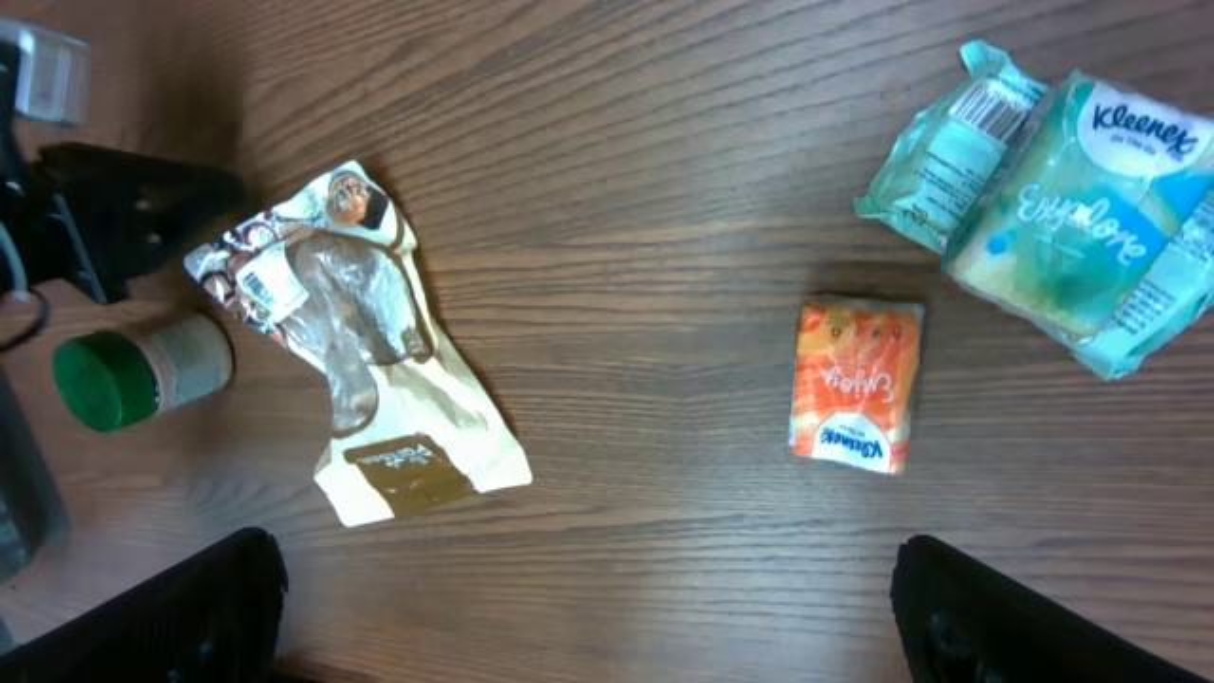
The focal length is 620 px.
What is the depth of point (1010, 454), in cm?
28.1
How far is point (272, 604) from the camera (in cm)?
9.4
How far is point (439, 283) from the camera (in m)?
0.375
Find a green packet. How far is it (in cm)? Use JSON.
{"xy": [951, 145], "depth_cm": 23.6}
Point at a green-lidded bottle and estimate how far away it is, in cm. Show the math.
Pixel: (141, 369)
Edge pixels: (130, 328), (158, 412)
Span in pixels = √((158 − 130)² + (412 − 328)²) = 89 px
Physical span ≈ 6.0 cm
Depth = focal length × physical span / span in pixels = 620 × 6.0 / 89 = 41.8 cm
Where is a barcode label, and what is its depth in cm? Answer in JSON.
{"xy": [989, 110], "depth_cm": 22.8}
